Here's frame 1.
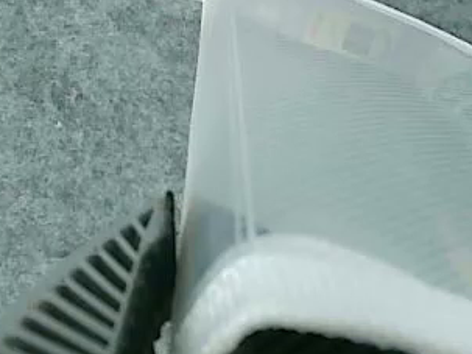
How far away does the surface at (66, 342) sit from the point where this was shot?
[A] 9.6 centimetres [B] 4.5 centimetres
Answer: A
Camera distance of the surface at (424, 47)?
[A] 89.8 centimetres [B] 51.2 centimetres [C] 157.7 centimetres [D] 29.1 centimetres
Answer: D
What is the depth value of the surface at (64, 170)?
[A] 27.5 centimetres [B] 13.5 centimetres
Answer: A
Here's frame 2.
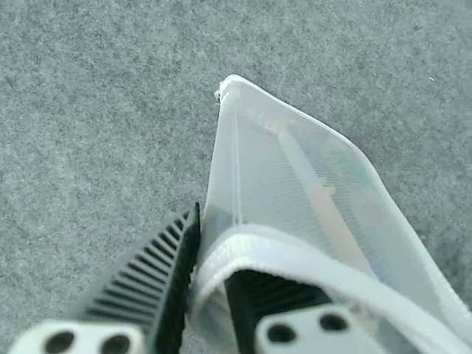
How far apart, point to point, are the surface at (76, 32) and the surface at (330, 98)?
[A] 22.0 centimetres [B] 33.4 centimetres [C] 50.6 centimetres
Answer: A
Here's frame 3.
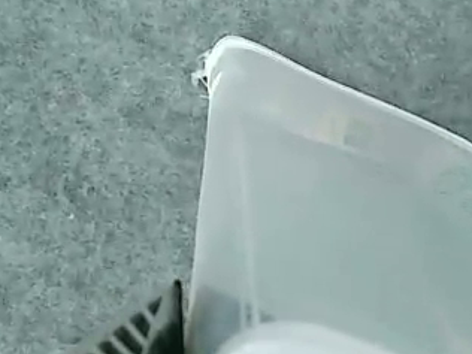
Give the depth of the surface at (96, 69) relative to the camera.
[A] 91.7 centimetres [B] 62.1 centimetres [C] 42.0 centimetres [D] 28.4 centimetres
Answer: D
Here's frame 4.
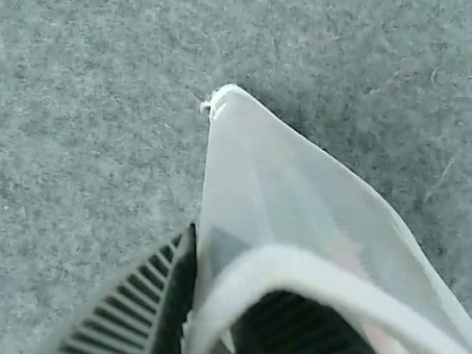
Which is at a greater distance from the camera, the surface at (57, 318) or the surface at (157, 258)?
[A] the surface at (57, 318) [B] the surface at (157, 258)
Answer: A
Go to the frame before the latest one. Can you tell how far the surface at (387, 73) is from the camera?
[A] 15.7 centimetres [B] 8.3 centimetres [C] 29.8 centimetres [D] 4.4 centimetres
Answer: C
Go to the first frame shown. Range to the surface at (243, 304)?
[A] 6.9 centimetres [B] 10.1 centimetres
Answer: B
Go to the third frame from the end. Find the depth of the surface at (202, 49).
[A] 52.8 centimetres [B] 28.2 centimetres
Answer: B
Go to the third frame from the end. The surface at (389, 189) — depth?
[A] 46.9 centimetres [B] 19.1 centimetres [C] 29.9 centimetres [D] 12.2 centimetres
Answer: C
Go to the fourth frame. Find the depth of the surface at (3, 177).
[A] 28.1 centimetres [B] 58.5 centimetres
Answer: A
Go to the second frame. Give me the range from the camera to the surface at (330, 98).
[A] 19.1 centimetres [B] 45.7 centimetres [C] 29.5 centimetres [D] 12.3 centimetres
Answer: C
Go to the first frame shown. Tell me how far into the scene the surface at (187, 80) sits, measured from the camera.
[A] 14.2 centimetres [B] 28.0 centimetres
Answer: B
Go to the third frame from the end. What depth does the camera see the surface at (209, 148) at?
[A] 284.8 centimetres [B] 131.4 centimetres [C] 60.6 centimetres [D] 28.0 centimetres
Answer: D
